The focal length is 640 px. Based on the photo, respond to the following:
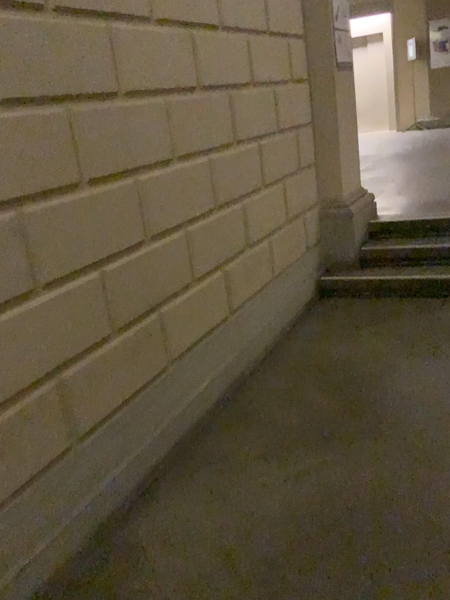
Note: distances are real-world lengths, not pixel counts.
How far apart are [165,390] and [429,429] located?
1.11m

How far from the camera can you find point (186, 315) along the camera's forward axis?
9.54 feet

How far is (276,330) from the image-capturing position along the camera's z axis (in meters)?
3.82

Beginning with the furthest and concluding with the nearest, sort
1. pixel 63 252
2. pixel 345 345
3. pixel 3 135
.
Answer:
1. pixel 345 345
2. pixel 63 252
3. pixel 3 135

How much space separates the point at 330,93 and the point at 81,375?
3.23 meters

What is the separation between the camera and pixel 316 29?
14.9ft

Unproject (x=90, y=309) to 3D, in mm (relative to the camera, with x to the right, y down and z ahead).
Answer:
(-474, 33, 2250)

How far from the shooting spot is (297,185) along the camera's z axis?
427 cm

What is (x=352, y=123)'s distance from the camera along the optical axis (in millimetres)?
4748

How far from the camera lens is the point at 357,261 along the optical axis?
471cm

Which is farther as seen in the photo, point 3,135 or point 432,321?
point 432,321

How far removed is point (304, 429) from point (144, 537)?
0.89m

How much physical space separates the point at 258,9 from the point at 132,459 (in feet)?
8.78

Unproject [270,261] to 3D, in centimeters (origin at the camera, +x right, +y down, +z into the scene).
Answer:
(28, -23, 384)

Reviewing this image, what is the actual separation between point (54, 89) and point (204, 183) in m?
1.10

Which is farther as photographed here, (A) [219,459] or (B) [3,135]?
(A) [219,459]

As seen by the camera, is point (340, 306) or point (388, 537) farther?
point (340, 306)

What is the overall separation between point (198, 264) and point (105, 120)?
90cm

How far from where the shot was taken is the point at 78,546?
213cm

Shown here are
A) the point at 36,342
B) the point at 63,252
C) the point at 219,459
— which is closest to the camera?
the point at 36,342

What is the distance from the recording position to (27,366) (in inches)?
76.6

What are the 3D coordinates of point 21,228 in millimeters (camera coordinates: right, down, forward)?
(-616, -218, 1933)

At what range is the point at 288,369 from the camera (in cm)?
342
